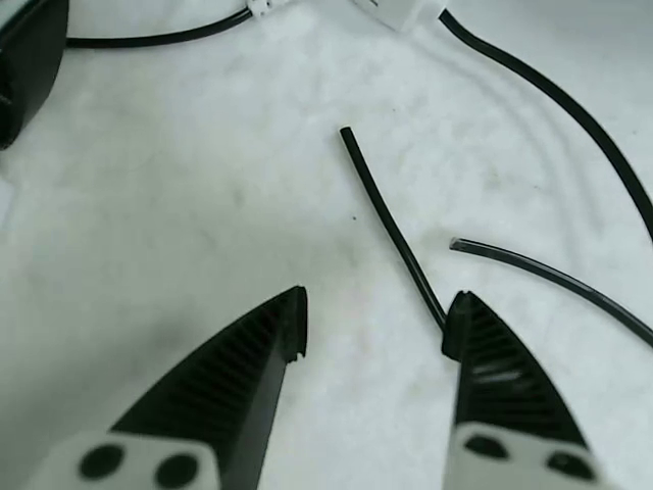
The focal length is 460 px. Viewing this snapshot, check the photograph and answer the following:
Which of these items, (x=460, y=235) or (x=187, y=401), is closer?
(x=187, y=401)

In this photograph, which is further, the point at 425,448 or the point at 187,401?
the point at 425,448

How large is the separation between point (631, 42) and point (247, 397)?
9.54 inches

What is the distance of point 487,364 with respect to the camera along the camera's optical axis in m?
0.101

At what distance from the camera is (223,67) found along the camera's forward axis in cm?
18.2

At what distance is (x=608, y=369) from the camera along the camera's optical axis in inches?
7.08

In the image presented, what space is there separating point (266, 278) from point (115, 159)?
6.9 cm

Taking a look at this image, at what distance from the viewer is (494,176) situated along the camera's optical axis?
191 millimetres

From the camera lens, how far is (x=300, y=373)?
6.30 inches

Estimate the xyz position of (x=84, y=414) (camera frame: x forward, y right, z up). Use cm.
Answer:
(14.6, -7.4, -5.5)

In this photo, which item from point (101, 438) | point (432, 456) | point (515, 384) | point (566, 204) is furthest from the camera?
point (566, 204)

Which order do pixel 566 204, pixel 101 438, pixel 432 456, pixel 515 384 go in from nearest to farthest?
pixel 101 438
pixel 515 384
pixel 432 456
pixel 566 204

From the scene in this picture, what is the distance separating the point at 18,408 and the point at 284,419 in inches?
3.25

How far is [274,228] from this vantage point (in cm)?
17.0

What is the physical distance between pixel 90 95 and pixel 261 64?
6.5 cm

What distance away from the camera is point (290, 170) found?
17.6 centimetres

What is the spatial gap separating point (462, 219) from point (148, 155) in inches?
4.80

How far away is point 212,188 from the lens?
17.0 centimetres

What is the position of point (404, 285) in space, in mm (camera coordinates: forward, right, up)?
(173, 31, -17)

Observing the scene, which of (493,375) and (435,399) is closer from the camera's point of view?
(493,375)

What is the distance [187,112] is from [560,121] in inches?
6.19

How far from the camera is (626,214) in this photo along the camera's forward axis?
0.198 m

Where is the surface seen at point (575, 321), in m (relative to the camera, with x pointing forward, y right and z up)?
(0.182, 0.100, -0.032)
